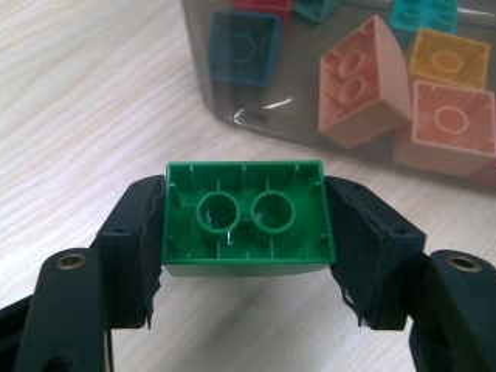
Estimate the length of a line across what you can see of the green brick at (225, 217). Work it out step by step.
Real size ≈ 4.3 cm
Endpoints: (164, 218), (327, 216)
Size in pixels = sqrt((327 - 164)^2 + (218 - 216)^2) = 163 px
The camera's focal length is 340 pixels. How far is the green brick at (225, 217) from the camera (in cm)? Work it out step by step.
Depth = focal length * real size / size in pixels = 340 * 4.3 / 163 = 9.0 cm
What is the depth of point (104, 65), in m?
0.19
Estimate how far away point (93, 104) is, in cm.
18.2
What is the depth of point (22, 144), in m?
0.17
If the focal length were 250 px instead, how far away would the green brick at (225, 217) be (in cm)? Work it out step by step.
Depth = focal length * real size / size in pixels = 250 * 4.3 / 163 = 6.6 cm
